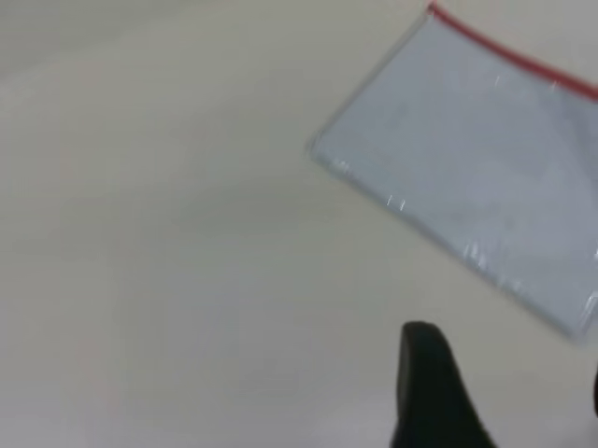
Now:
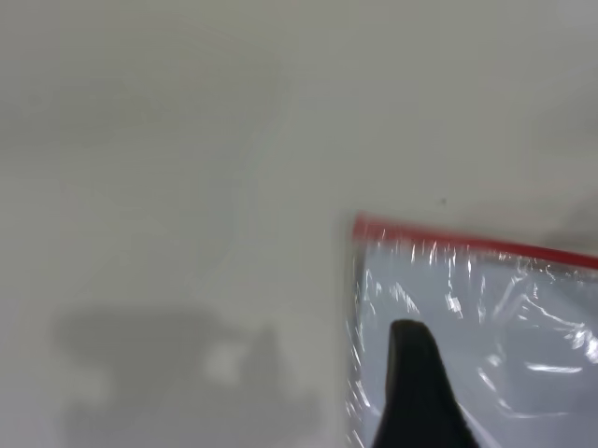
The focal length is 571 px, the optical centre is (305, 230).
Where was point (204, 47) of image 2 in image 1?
[331, 35]
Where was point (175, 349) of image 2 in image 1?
[293, 208]
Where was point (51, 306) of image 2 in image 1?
[222, 174]
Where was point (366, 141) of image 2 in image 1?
[438, 95]
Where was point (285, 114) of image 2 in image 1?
[381, 76]
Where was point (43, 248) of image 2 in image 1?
[221, 142]
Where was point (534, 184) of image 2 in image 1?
[569, 131]
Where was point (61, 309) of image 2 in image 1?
[227, 176]
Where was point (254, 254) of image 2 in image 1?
[351, 158]
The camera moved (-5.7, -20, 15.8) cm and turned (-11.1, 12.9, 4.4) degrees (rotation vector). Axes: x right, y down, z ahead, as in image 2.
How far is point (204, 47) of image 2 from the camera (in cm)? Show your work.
In image 1: (331, 35)
Lens distortion: small
Without the rotation = (331, 35) rotated by (11.1, -12.9, -4.4) degrees = (176, -101)
Disparity in y = -101 - 47 = -148 px
Pixels from centre = -101 - 230 = -331 px
Depth = (focal length * move down - pixels from centre * move ahead) / disparity = (571 * (-20) - (-331) * 15.8) / (-148) = (-11420 - (-5229.8)) / (-148) = -6190.2 / (-148) = 41.8 cm
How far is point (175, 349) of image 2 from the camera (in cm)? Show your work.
In image 1: (293, 208)
Lens distortion: small
Without the rotation = (293, 208) rotated by (11.1, -12.9, -4.4) degrees = (153, 98)
Disparity in y = 98 - 349 = -251 px
Pixels from centre = 98 - 230 = -132 px
Depth = (focal length * move down - pixels from centre * move ahead) / disparity = (571 * (-20) - (-132) * 15.8) / (-251) = (-11420 - (-2085.6)) / (-251) = -9334.4 / (-251) = 37.2 cm
